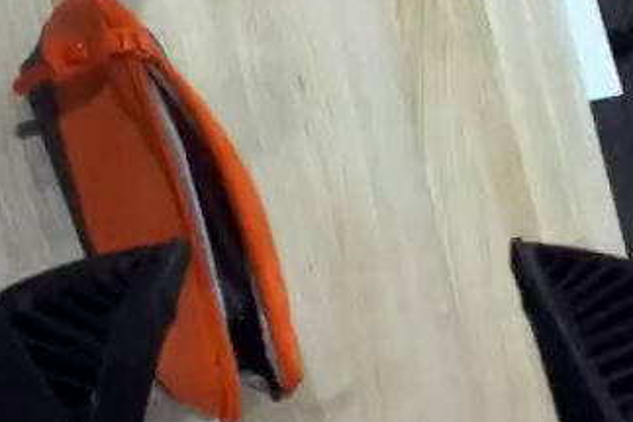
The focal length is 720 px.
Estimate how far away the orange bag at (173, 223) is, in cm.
37.6
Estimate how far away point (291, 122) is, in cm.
47.1
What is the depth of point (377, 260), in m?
0.483
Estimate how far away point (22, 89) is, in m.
0.390
